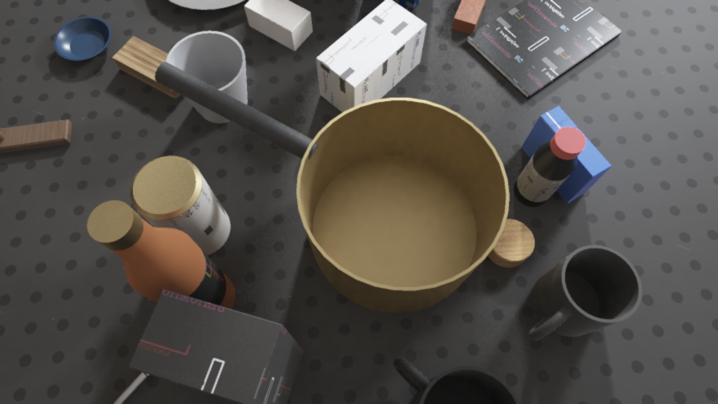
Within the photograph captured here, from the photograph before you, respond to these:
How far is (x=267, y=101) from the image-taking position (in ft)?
2.10

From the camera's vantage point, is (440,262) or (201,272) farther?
(440,262)

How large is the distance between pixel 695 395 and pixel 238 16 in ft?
2.34

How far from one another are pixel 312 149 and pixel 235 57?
0.664 feet

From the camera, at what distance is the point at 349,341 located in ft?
1.71

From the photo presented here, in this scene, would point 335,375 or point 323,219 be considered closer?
point 335,375

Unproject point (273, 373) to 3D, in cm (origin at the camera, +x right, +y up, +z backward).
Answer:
(-6.7, -13.3, -38.5)

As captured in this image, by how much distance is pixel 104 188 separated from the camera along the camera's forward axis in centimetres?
59.0

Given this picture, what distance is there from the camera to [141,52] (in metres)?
0.64

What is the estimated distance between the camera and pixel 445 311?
0.53 metres

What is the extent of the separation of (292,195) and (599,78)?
0.43 meters

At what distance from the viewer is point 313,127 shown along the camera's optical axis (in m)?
0.62

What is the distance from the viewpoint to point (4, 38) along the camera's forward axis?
681mm

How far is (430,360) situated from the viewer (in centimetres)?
51.3

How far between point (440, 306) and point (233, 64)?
0.38 meters

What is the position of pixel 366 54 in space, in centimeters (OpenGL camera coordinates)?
(0.9, 17.4, -58.0)

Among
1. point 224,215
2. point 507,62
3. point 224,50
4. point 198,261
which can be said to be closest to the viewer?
point 198,261
